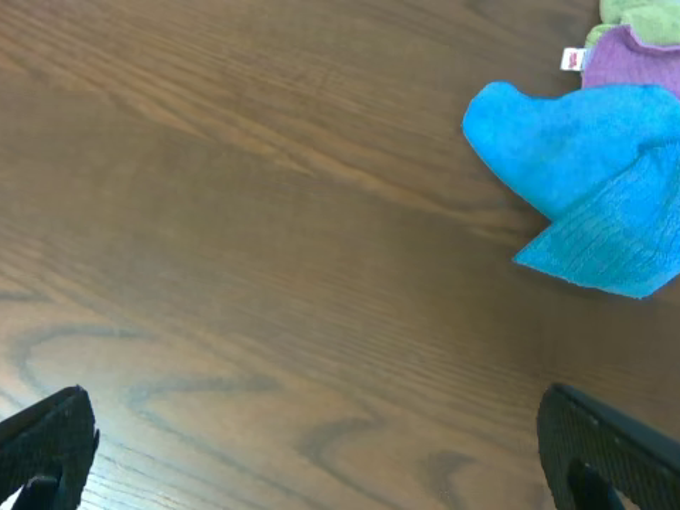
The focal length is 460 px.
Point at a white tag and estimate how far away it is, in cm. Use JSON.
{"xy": [573, 55], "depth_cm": 45.1}
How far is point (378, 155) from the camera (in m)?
0.425
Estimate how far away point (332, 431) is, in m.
0.349
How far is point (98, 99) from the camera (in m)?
0.425
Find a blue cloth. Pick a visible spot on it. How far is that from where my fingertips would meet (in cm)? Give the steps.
Where the fingertips would meet: pixel (308, 421), depth ≈ 9.5 cm
Blue cloth: pixel (554, 143), depth ≈ 40.0 cm
Forward = object depth - fingertip depth = 40.0 - 9.5 = 30.5 cm
Right of the fingertips ≈ 21.5 cm
Down from the fingertips ≈ -13.0 cm
Distance = √(forward² + right² + down²) = √(30.5² + 21.5² + (-13.0)²) = 39.5 cm
